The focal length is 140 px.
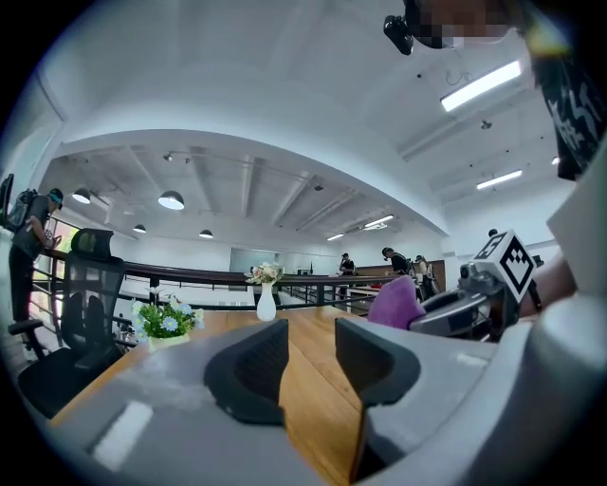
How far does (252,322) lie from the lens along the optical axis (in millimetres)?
645

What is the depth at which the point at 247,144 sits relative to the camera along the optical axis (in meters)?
1.109

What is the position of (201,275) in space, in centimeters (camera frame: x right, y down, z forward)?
(-69.1, 19.6, 80.6)

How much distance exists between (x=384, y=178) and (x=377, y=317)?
234.8cm

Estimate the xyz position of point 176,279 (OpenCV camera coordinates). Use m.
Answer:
(-0.855, 0.221, 0.737)

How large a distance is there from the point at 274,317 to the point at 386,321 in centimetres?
67.8

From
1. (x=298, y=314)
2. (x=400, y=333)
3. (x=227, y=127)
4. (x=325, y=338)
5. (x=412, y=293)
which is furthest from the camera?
(x=227, y=127)

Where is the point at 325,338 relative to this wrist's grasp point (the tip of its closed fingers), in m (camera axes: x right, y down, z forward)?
(0.069, 0.322, 0.409)

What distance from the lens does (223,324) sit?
564 mm

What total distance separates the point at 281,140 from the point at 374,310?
1580 millimetres

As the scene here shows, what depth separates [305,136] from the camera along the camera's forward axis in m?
1.385

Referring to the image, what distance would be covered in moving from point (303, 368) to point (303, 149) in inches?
65.35

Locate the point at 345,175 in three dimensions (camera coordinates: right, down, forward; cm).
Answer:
(45.1, -82.4, 152.9)

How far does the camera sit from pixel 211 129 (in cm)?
91.9

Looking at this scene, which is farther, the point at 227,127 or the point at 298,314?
the point at 227,127

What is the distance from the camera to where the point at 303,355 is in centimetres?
38.7

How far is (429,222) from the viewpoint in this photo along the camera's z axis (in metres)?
2.519

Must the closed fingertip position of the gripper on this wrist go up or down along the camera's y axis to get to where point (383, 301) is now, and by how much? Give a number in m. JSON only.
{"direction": "down", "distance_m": 0.026}

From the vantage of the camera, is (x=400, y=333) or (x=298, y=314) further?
(x=298, y=314)

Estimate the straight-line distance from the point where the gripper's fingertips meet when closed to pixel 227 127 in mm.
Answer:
1621

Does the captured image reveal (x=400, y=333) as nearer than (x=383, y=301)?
Yes

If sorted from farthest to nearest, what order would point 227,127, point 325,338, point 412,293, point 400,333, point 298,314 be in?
point 227,127, point 298,314, point 325,338, point 412,293, point 400,333

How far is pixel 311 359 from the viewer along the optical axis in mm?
366

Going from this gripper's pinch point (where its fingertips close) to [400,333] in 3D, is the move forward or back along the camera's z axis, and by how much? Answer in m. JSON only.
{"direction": "back", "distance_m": 0.051}

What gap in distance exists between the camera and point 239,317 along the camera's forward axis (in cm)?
69.1

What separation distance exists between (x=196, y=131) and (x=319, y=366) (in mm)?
1759

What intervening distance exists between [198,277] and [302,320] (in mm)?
711
